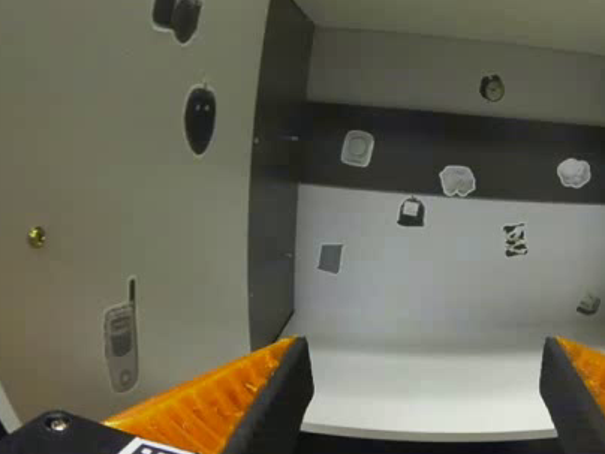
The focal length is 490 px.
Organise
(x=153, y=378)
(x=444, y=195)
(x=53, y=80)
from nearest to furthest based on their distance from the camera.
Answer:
(x=53, y=80) < (x=153, y=378) < (x=444, y=195)

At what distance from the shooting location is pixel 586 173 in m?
0.55

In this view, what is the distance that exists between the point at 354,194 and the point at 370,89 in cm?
15.4

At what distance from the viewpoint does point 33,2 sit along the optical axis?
113mm

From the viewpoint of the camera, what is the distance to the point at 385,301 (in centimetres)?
63.8

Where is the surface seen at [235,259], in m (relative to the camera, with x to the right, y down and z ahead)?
(-0.048, 0.027, 0.341)

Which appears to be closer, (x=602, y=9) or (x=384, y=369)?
(x=602, y=9)

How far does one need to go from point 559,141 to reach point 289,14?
0.39 meters

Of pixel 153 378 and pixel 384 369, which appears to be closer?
pixel 153 378

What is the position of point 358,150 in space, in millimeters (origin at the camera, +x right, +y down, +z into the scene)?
(71, -110, 599)

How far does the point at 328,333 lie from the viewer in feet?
2.00

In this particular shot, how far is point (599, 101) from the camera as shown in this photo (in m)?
0.52

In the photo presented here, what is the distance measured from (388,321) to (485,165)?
274 millimetres

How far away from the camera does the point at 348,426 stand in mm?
401

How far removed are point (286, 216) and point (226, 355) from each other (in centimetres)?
27.3

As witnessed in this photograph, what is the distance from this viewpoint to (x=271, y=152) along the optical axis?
45.9cm

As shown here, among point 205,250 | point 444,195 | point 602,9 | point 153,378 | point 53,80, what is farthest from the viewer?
point 444,195

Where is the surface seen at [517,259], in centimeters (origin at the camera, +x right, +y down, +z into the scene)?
(28.0, 5.8, 59.0)

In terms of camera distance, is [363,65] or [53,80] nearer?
[53,80]

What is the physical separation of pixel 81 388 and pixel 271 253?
1.160ft

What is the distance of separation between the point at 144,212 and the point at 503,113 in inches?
19.60

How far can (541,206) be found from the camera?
56.8 centimetres

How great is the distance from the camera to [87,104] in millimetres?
156
